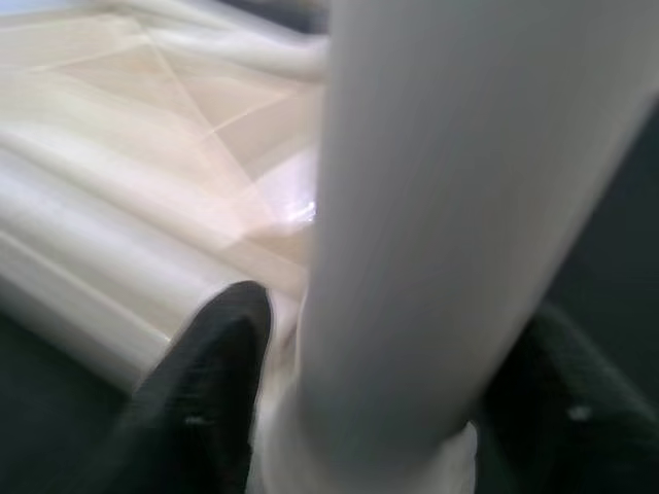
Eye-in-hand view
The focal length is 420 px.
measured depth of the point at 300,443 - 0.083 m
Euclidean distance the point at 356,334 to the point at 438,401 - 0.018 m
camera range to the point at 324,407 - 0.073 m
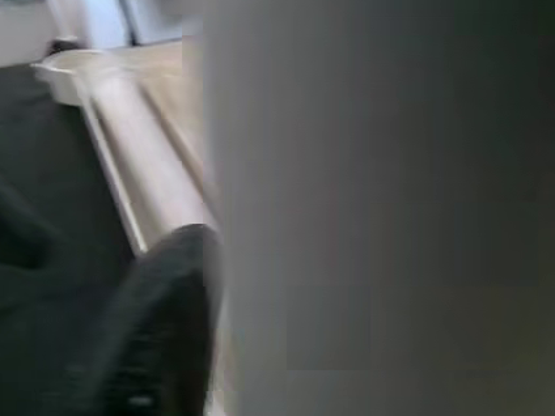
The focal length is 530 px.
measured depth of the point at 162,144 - 0.357 m
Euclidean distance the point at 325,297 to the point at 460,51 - 0.027 m
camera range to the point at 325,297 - 0.055 m
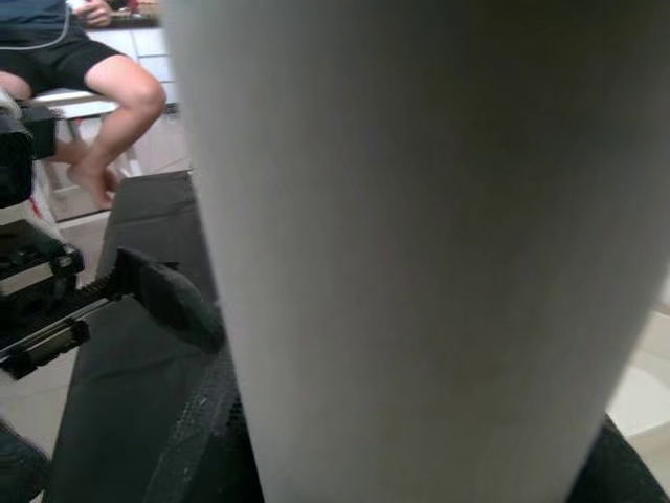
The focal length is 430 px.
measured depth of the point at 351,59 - 0.039 m
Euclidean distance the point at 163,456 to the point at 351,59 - 0.058 m
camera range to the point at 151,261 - 0.200 m
